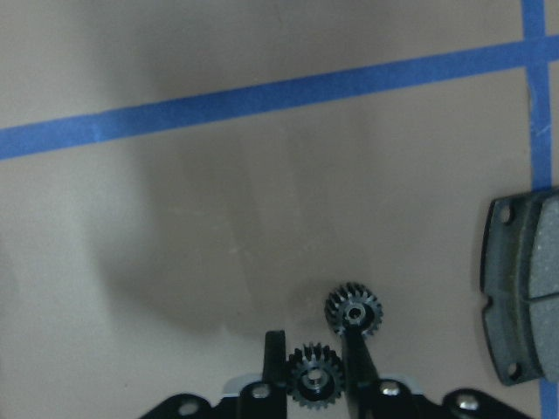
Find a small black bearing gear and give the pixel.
314,379
